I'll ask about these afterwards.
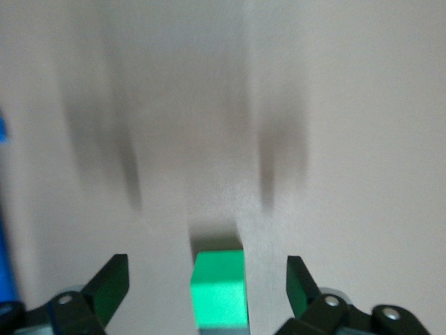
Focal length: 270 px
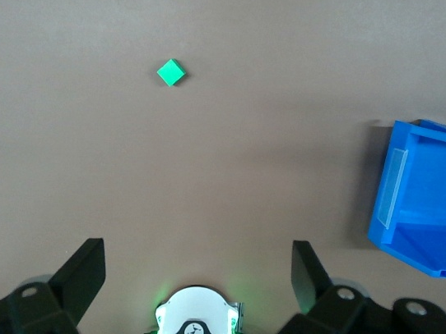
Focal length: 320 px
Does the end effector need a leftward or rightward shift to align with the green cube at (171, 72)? Left
